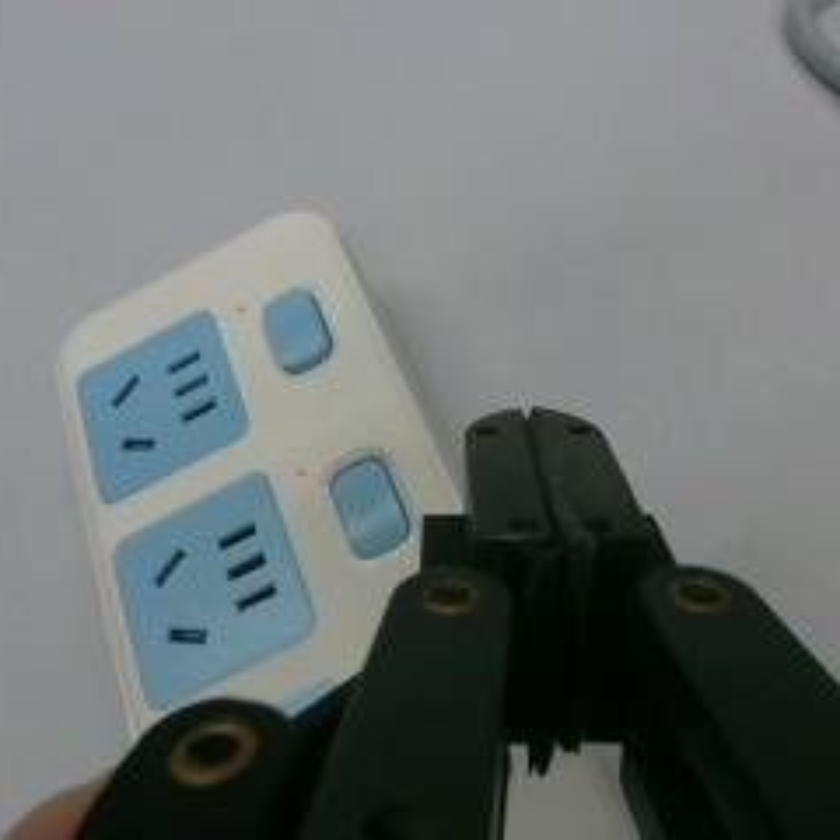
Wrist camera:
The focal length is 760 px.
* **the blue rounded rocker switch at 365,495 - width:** 0.5 inches
